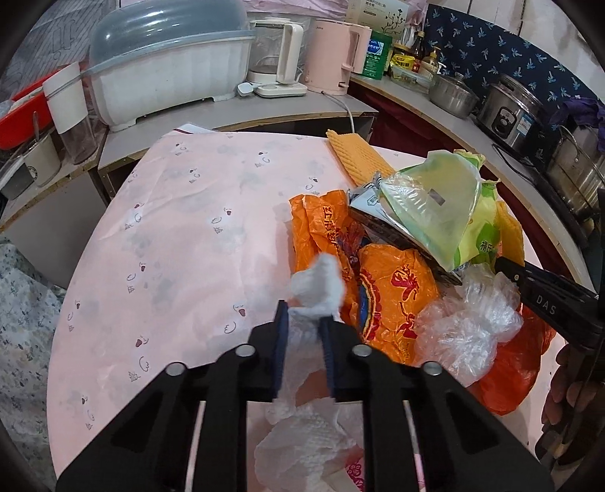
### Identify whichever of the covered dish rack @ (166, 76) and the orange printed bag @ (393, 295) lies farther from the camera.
covered dish rack

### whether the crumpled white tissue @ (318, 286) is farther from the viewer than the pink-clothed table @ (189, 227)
No

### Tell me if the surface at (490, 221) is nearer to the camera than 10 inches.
Yes

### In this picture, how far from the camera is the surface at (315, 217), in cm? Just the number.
18.6

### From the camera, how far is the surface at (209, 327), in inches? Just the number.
6.2

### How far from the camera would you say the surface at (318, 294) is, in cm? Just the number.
11.9

